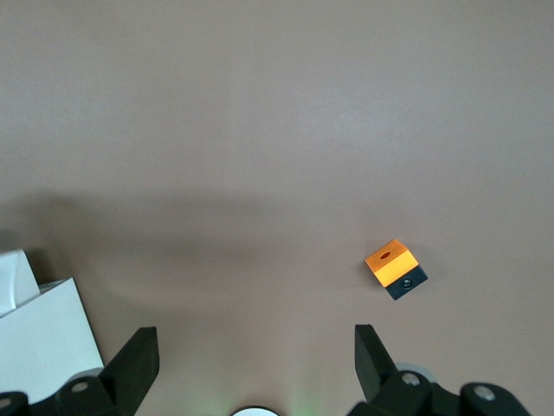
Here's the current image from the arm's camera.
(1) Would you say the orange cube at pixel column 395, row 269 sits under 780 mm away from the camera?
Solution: Yes
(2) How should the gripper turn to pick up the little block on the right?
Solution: Rotate the fingers to line up with the block's tilted sides, then close gently on two opposite faces.
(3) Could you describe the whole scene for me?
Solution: The camera looks at a plain, slightly shiny grey-beige surface with a small orange and black block on the right. A white angular object sits at the lower left, casting a soft shadow, and part of a white rounded object shows at the bottom edge. Two black gripper fingers reach in from the bottom corners.
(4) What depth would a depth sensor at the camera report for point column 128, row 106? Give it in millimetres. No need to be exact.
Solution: 619 mm or so.
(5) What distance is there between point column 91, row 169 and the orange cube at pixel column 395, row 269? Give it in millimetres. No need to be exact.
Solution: Looks like 594 mm.
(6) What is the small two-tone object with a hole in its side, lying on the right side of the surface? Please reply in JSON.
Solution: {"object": "small block", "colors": ["orange", "black"]}
